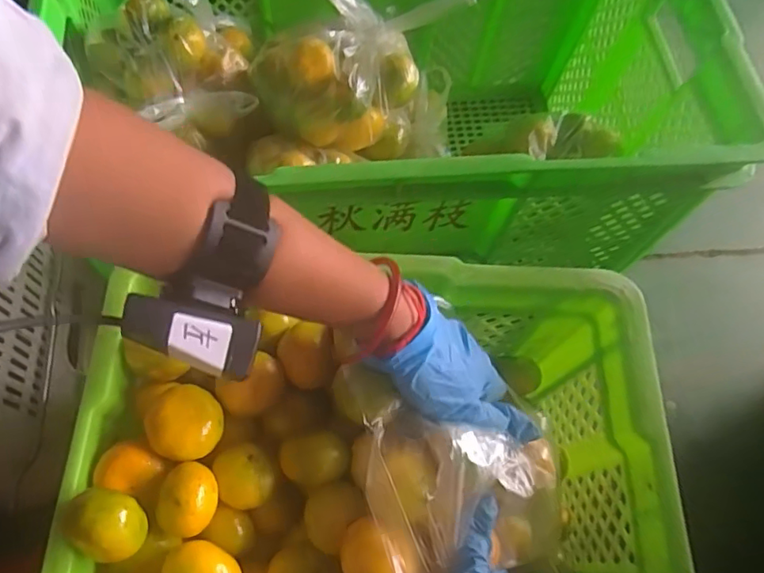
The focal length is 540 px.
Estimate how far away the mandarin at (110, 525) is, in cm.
33.2
